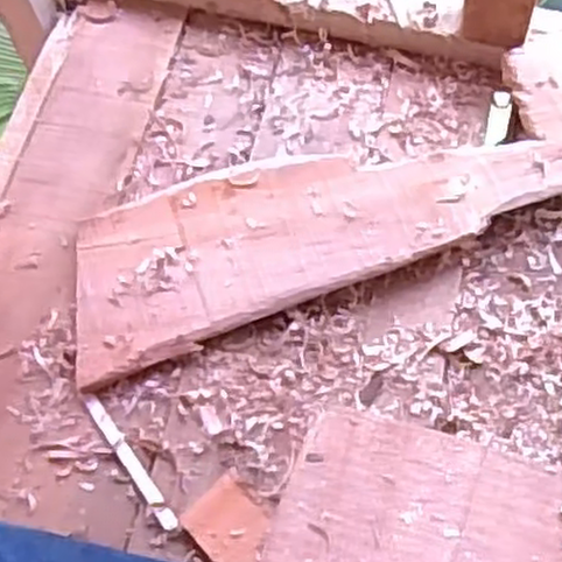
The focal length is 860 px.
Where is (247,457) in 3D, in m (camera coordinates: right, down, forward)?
(-0.021, 0.115, 0.574)

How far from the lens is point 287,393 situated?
596 millimetres

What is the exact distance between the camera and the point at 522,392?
58.3 cm

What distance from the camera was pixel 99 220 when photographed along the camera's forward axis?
63.9 centimetres

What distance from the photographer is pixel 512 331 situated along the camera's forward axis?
59.7 centimetres

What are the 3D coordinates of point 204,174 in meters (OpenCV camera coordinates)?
(-0.057, -0.081, 0.653)

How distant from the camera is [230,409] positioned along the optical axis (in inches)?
23.34

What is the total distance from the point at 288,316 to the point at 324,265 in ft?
0.151

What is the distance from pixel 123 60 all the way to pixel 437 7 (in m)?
0.263

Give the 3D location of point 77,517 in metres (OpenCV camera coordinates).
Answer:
(-0.130, 0.151, 0.575)

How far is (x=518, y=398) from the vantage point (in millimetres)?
582

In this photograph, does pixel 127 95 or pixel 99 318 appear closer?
pixel 99 318

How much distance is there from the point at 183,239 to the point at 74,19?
0.250 m

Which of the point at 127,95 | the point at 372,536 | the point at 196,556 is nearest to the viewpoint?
the point at 372,536

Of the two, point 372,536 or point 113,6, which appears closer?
point 372,536

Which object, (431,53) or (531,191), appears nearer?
(531,191)

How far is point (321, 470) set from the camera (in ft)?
1.315

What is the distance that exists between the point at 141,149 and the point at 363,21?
203 mm

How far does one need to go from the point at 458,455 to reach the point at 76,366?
300 mm

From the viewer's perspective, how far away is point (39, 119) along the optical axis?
27.40 inches

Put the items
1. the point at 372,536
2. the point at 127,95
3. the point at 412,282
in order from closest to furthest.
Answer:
the point at 372,536 < the point at 412,282 < the point at 127,95

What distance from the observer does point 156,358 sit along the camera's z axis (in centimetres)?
59.8

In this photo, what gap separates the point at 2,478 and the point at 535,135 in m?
0.439
